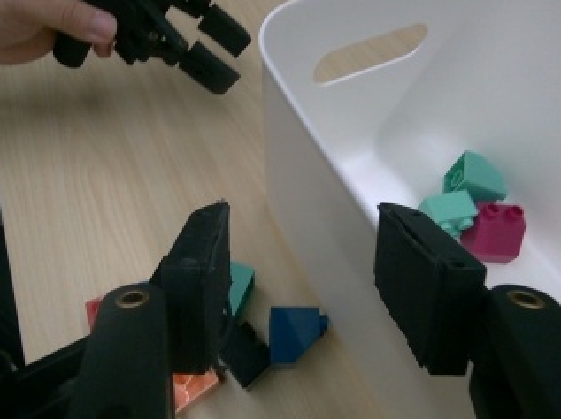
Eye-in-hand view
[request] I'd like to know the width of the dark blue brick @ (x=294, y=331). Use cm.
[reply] 3.0 centimetres, roughly.
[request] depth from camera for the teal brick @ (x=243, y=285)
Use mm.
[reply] Depth: 233 millimetres.
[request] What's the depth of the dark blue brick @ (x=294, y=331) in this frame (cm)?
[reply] It's about 22.0 centimetres away.
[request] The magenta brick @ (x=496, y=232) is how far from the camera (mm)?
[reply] About 252 millimetres.
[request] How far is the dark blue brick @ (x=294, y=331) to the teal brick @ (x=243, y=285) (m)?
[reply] It's about 0.041 metres.
